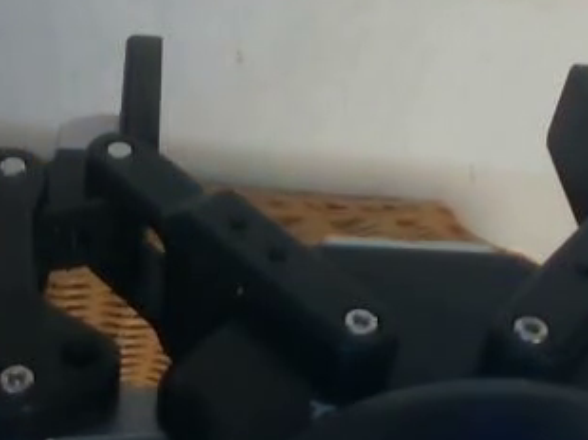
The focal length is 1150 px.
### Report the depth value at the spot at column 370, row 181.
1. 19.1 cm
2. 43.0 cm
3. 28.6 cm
2

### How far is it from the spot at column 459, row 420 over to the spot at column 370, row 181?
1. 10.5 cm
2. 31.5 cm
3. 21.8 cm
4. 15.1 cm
2

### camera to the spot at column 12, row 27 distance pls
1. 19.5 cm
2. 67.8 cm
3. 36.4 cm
3

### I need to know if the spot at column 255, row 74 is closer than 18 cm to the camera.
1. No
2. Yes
1

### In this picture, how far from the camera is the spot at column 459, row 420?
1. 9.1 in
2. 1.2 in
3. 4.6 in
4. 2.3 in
3

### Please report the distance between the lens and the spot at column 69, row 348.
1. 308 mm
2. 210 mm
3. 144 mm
3

